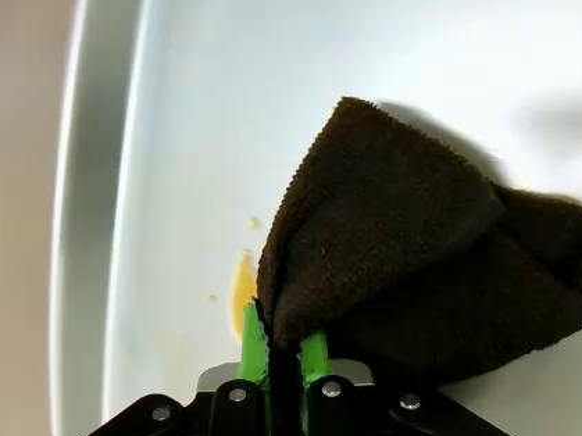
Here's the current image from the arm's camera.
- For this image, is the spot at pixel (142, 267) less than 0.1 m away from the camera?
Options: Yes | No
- No
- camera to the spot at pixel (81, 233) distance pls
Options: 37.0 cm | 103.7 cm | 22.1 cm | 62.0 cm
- 22.1 cm
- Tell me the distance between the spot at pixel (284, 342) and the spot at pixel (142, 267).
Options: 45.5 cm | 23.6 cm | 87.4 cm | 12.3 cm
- 12.3 cm
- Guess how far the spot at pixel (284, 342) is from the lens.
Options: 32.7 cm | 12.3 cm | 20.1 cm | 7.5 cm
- 12.3 cm
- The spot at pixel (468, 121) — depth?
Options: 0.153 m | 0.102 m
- 0.153 m
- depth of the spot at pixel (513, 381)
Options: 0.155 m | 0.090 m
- 0.155 m
